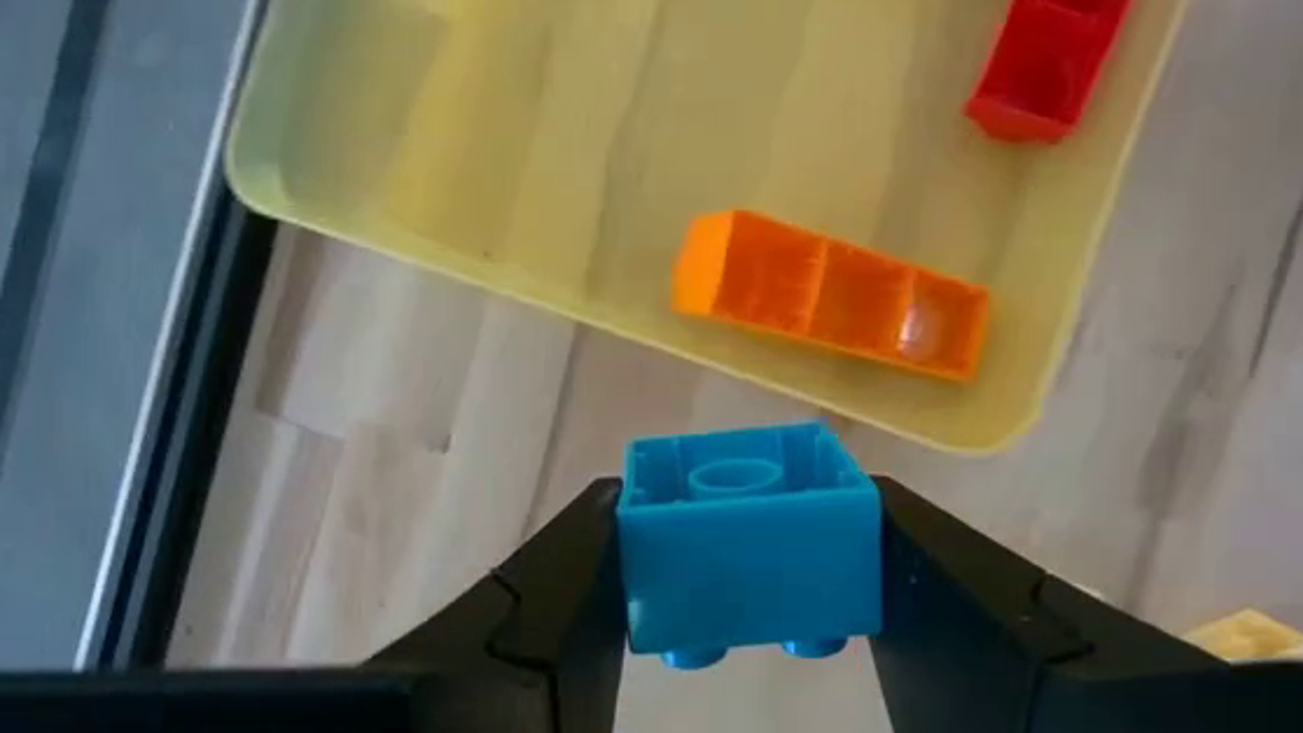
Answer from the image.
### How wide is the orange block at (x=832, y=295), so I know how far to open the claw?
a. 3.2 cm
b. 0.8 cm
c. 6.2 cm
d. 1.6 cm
a.

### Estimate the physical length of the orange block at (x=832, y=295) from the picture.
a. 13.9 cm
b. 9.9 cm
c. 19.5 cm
b.

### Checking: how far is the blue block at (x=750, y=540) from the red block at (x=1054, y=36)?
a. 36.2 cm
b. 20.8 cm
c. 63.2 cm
b.

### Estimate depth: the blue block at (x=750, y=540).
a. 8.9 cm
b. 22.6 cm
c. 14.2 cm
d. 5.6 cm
a.

